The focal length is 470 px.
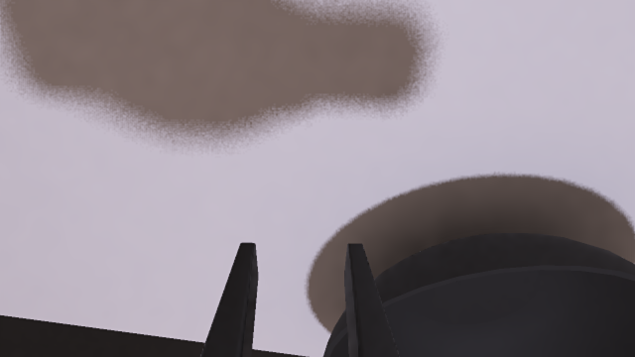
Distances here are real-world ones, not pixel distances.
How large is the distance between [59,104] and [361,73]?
0.412 ft

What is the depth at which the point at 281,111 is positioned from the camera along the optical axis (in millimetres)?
198

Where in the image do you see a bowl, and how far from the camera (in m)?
[507, 299], 0.286 m

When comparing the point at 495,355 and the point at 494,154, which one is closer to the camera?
the point at 494,154

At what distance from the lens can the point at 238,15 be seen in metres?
0.169

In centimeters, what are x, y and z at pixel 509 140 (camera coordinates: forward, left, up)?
(20.8, -8.4, 1.7)

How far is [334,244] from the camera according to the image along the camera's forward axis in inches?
10.13

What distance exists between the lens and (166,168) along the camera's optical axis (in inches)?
8.65

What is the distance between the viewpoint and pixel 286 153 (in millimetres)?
213

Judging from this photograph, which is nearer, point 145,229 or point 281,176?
point 281,176

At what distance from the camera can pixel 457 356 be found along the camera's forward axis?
31.7cm

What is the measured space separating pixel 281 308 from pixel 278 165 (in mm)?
123

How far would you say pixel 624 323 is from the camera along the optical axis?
0.855 feet

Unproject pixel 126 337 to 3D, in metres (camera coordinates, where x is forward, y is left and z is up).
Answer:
(2.046, 0.827, -0.690)

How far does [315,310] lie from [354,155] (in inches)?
5.20

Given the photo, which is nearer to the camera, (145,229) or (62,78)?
(62,78)

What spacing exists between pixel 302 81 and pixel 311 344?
213mm

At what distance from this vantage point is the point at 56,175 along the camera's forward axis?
0.732 feet
